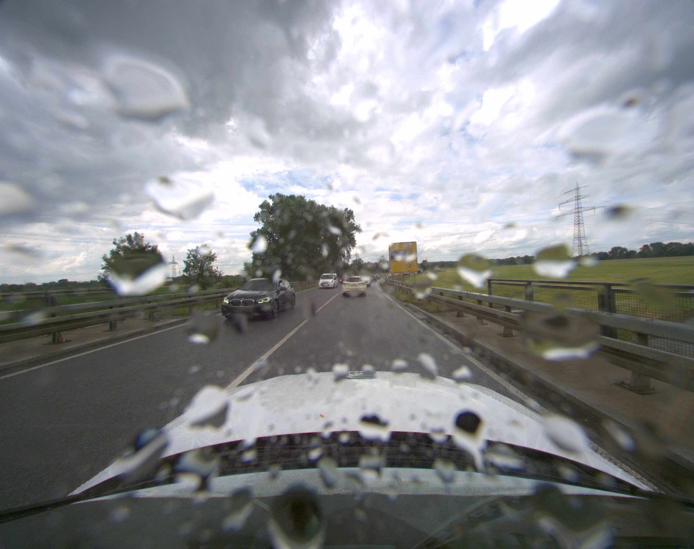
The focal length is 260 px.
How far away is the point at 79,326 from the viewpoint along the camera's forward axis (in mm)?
6056

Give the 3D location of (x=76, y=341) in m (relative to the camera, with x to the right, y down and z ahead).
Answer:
(-6.40, 1.57, 6.04)

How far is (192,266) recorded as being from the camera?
1656 inches

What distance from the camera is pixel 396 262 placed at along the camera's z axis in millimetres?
38489

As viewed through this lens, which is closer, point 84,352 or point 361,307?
point 84,352

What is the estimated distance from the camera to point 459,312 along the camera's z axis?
8390 mm

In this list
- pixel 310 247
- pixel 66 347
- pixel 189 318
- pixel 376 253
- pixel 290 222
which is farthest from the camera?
pixel 310 247

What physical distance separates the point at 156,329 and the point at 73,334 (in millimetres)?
1800

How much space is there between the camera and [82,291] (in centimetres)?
744

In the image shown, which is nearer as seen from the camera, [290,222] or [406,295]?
[406,295]

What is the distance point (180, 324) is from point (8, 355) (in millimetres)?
3480

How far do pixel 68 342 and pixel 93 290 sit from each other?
238 centimetres

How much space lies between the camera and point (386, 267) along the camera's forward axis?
38.9 metres

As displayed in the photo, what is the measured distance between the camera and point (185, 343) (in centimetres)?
605

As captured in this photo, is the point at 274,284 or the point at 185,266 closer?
the point at 274,284

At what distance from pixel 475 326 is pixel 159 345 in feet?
24.8

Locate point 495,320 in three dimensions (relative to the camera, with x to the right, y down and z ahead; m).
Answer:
(3.11, 1.02, 5.61)

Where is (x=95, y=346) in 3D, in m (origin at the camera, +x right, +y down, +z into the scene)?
(-5.77, 1.64, 5.86)

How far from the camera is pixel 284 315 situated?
10.1m

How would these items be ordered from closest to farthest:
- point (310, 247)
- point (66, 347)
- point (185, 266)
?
point (66, 347)
point (185, 266)
point (310, 247)

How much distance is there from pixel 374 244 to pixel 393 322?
3124 cm

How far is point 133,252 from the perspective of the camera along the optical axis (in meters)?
31.1

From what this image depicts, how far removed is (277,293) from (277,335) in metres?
3.25
